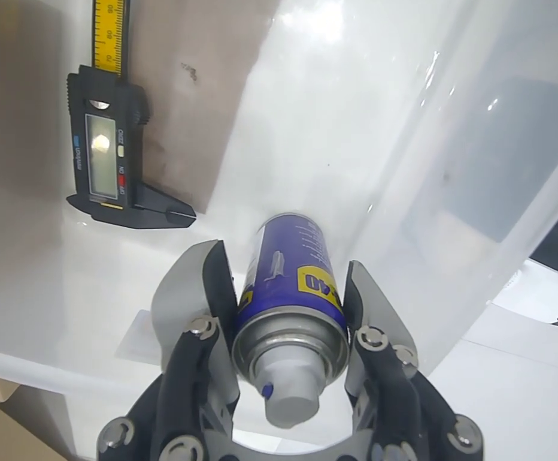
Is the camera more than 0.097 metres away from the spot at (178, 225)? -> yes
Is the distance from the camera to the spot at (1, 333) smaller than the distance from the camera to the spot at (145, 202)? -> yes
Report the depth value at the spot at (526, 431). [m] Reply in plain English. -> The range from the camera to the spot at (526, 431) is 1.286 metres.
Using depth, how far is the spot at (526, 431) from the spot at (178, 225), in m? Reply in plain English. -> The straight-line distance between the spot at (526, 431) and the spot at (178, 225) is 2.071 metres.
